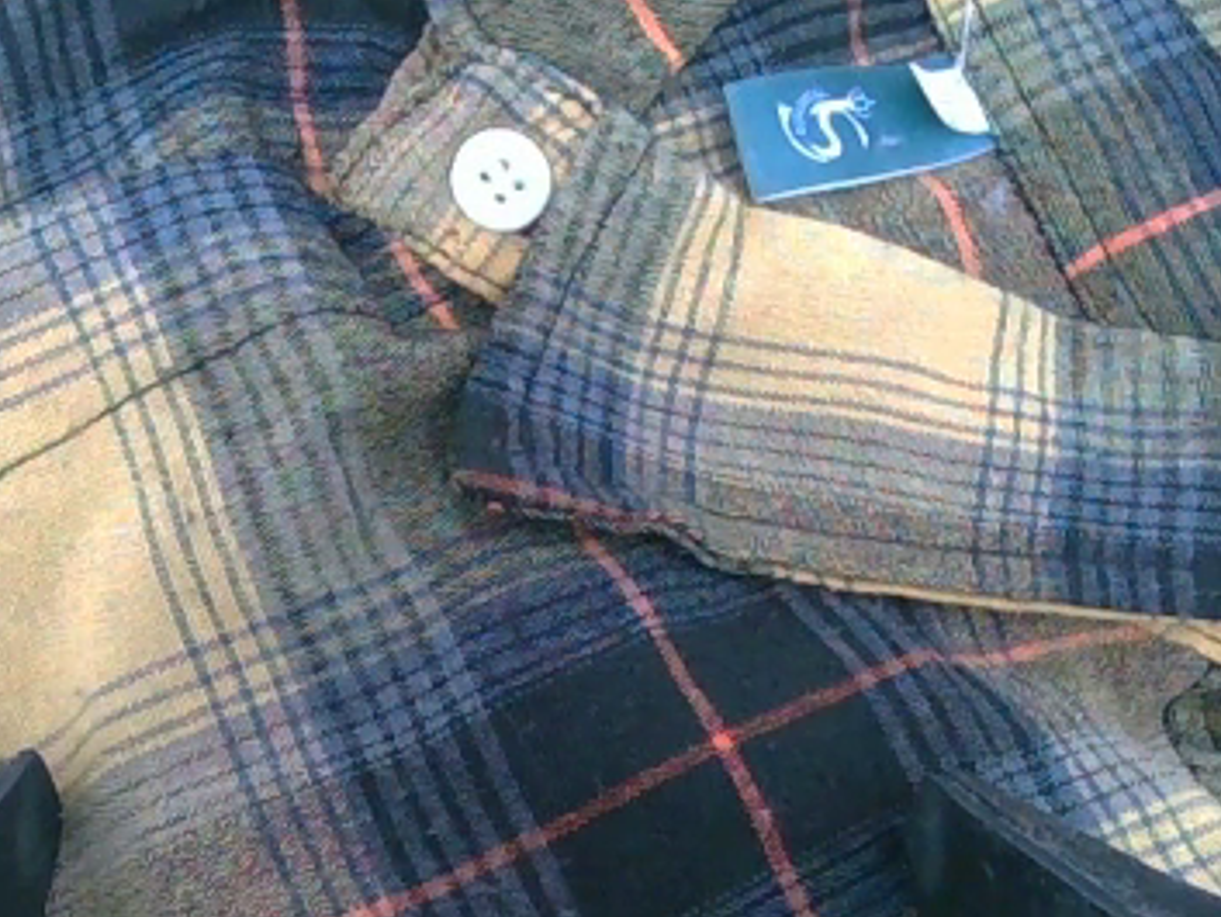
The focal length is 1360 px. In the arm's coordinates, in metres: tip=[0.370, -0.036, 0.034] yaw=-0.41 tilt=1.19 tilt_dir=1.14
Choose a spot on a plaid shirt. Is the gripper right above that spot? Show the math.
Plaid shirt: at (482, 617)
Where the gripper would land: (479, 802)
Offset right in the picture ~ 0.000 m
Offset up in the picture ~ 0.018 m
Picture right, in the arm's axes = (cos(yaw), sin(yaw)) = (cos(-0.41), sin(-0.41)) = (0.917, -0.399)
Picture up, in the arm's axes = (-sin(yaw), cos(yaw)) = (0.399, 0.917)
Move = offset right * picture right + offset up * picture up = 0.000 * (0.917, -0.399) + 0.018 * (0.399, 0.917) = (0.007, 0.017) m
Target = tip + move = (0.370, -0.036) + (0.007, 0.017) = (0.377, -0.019) m
Length of the move = sqrt(0.007**2 + 0.017**2) = 0.018 m
Lined up (within 0.02 m)? 0.018 < 0.02, so yes
